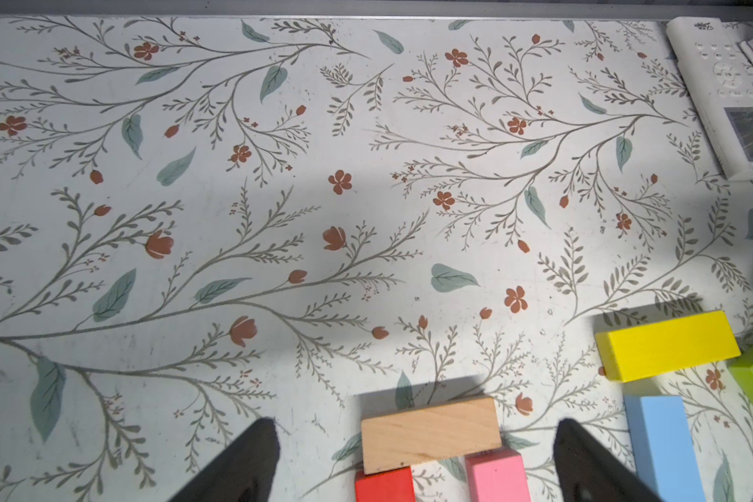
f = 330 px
Q: Calling sorted(objects, key=lambda o: o.y) on pixel coordinates with y pointing down, which is first, the tan block @ (430, 433) or the white remote @ (725, 104)?
A: the white remote
Q: If the camera fired its flash, would the tan block @ (430, 433) catch less of that light than the white remote @ (725, 104)?
A: no
Q: Which of the tan block @ (430, 433) or the white remote @ (725, 104) survives longer if the picture is cropped downward from its top?
A: the tan block
Q: To reach the white remote @ (725, 104) starting at the tan block @ (430, 433), which would be the wrong way to move in the image, left or right?
A: left
Q: Poking the white remote @ (725, 104) so it drifts away from the tan block @ (430, 433): left or right side, as the camera sees it?
A: left
